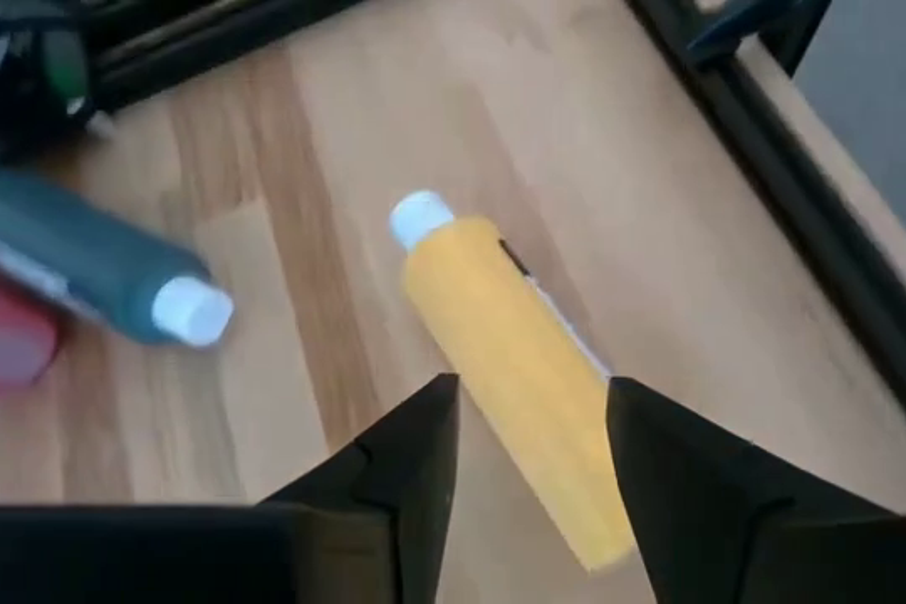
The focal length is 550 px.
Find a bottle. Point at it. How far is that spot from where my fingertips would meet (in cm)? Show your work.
Where the fingertips would meet: at (536, 397), depth ~ 10.9 cm
Bottle: at (98, 265), depth ~ 24.6 cm
Ahead = object depth - fingertip depth = 24.6 - 10.9 = 13.7 cm
Right of the fingertips ~ -18.6 cm
Down from the fingertips ~ -3.6 cm
Straight-line distance = sqrt(ahead**2 + right**2 + down**2) = sqrt(13.7**2 + (-18.6)**2 + (-3.6)**2) = 23.4 cm
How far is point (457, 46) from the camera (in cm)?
31.3
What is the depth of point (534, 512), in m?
0.22
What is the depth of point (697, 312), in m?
0.24
